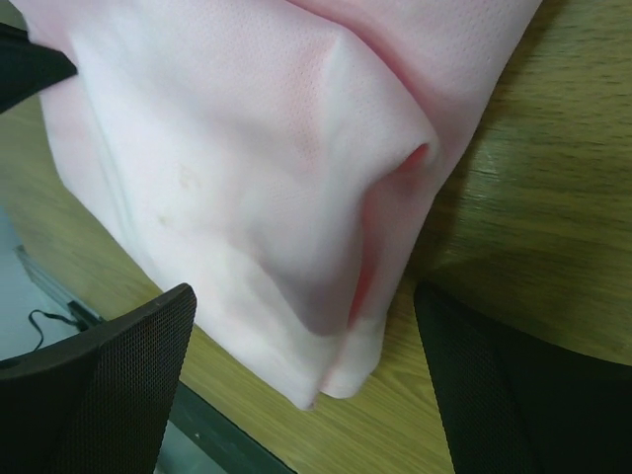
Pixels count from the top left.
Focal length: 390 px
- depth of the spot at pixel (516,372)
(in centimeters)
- 7.2 centimeters
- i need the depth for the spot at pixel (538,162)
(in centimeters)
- 10.4 centimeters
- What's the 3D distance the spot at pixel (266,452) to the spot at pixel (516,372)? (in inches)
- 13.1 inches
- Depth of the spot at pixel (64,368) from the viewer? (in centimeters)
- 7.3 centimeters
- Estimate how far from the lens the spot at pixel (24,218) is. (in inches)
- 21.0 inches
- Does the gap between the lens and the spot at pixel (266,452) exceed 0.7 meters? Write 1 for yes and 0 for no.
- 0
